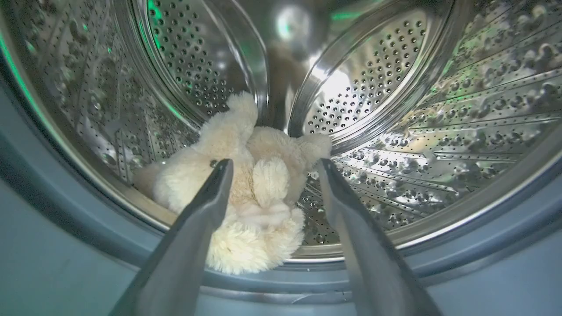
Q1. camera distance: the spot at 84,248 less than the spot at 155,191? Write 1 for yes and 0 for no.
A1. 1

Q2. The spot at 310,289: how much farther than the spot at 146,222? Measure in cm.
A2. around 2.8 cm

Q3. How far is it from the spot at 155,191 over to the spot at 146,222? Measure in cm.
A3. around 2.8 cm

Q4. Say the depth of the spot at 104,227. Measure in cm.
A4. around 12.2 cm

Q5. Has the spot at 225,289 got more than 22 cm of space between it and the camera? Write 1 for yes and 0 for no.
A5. 0

